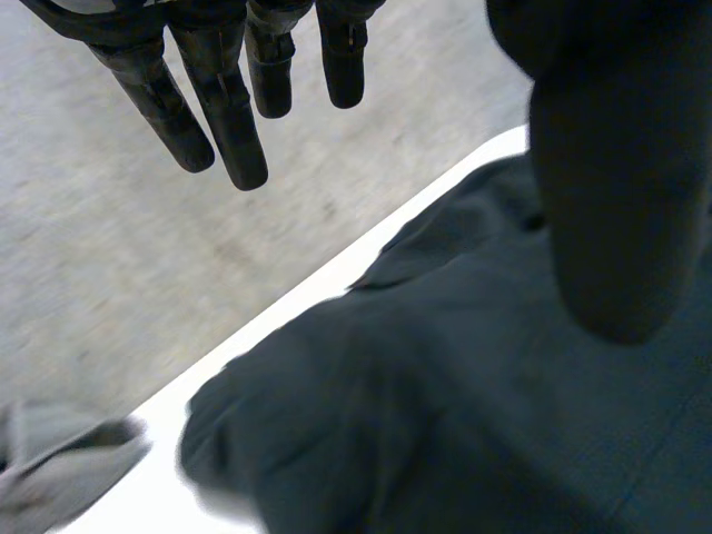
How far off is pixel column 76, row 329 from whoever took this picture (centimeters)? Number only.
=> 55.6
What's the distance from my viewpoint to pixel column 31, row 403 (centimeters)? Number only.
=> 53.6
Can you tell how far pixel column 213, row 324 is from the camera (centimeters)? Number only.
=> 64.4
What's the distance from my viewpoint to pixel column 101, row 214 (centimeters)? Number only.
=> 56.2
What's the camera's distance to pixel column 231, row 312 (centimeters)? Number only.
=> 65.7
